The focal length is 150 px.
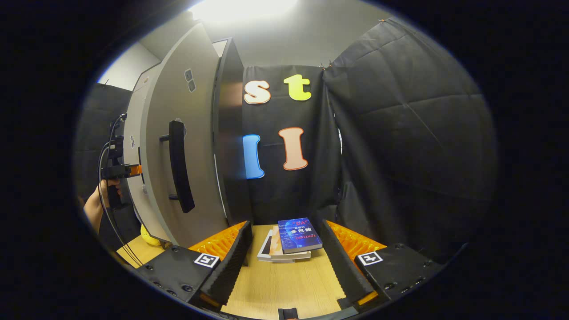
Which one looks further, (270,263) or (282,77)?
(282,77)

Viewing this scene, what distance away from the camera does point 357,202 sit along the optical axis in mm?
770

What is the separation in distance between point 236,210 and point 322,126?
784 mm

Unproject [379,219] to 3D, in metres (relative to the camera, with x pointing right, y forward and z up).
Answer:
(0.505, 0.590, -0.340)

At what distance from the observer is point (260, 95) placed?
874mm

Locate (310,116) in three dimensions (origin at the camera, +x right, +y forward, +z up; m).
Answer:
(0.169, 0.922, 0.365)

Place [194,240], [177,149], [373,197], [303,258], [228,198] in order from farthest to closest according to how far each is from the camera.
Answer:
1. [373,197]
2. [303,258]
3. [228,198]
4. [194,240]
5. [177,149]

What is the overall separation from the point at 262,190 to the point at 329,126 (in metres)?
0.662

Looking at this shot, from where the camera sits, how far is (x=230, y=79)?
1.375ft

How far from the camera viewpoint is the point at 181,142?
161 millimetres

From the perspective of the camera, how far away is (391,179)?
0.521 meters

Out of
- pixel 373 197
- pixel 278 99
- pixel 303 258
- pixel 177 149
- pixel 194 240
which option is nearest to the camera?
pixel 177 149

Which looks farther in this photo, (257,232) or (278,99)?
(278,99)

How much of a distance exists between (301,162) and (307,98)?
523 millimetres

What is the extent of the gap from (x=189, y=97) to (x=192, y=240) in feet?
1.033

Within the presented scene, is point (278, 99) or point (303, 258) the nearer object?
point (303, 258)

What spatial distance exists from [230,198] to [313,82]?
3.420 feet

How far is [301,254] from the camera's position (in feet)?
1.558

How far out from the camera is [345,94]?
2.313ft

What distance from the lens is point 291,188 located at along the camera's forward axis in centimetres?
94.4

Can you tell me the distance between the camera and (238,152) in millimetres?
597

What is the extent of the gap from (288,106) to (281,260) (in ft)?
3.341

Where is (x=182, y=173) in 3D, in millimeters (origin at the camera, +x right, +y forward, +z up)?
(-144, 162, -15)
